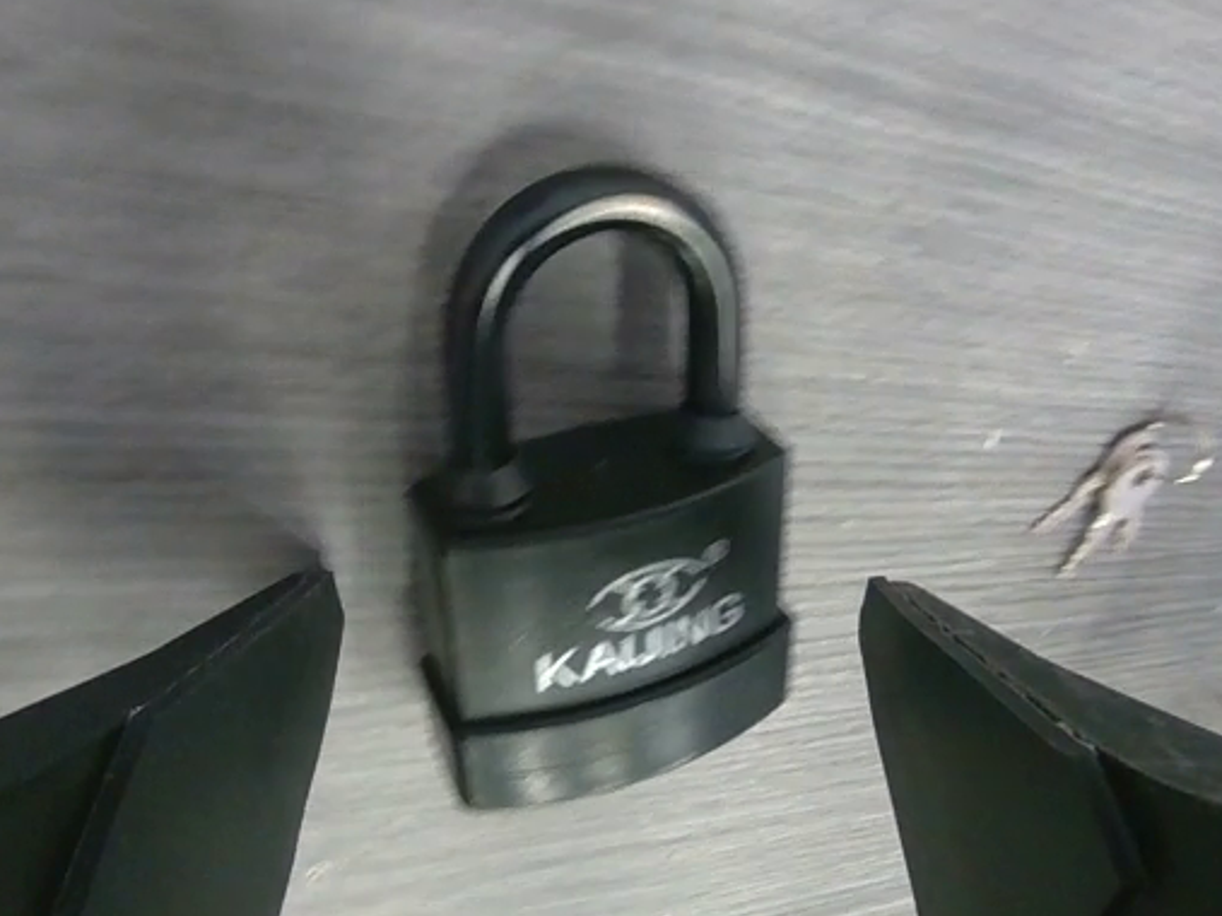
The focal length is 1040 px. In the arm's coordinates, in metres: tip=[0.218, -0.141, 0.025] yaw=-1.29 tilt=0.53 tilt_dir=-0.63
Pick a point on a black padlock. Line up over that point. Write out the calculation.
Black padlock: pixel (596, 529)
Going straight down, the gripper lands at: (592, 593)
Gap right in the picture ≈ -0.003 m
Gap up in the picture ≈ 0.016 m
Picture right, in the arm's axes = (cos(yaw), sin(yaw)) = (cos(-1.29), sin(-1.29)) = (0.277, -0.961)
Picture up, in the arm's axes = (-sin(yaw), cos(yaw)) = (0.961, 0.277)
Move = gap right · picture right + gap up · picture up = -0.003 · (0.277, -0.961) + 0.016 · (0.961, 0.277) = (0.015, 0.007) m
Target = tip + move = (0.218, -0.141) + (0.015, 0.007) = (0.233, -0.134) m
Length of the move = √(0.015² + 0.007²) = 0.017 m
Lined up already (within 0.02 m)? 0.017 < 0.02, so yes
